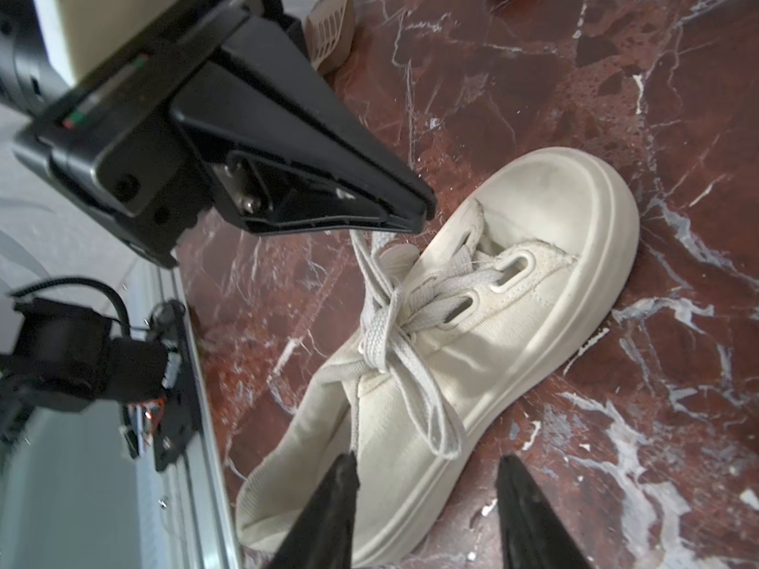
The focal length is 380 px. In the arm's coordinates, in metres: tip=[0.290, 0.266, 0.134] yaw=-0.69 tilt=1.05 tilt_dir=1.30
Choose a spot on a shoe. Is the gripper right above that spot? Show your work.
Shoe: at (478, 346)
Where the gripper would land: (564, 460)
Gap right in the picture ≈ -0.016 m
Gap up in the picture ≈ 0.044 m
Picture right, in the arm's axes = (cos(yaw), sin(yaw)) = (cos(-0.69), sin(-0.69)) = (0.771, -0.637)
Picture up, in the arm's axes = (-sin(yaw), cos(yaw)) = (0.637, 0.771)
Move = gap right × picture right + gap up × picture up = -0.016 × (0.771, -0.637) + 0.044 × (0.637, 0.771) = (0.016, 0.044) m
Goal = tip + move = (0.290, 0.266) + (0.016, 0.044) = (0.306, 0.310) m
Length of the move = √(0.016² + 0.044²) = 0.047 m
Lined up (within 0.02 m)? 0.047 ≥ 0.02, so no
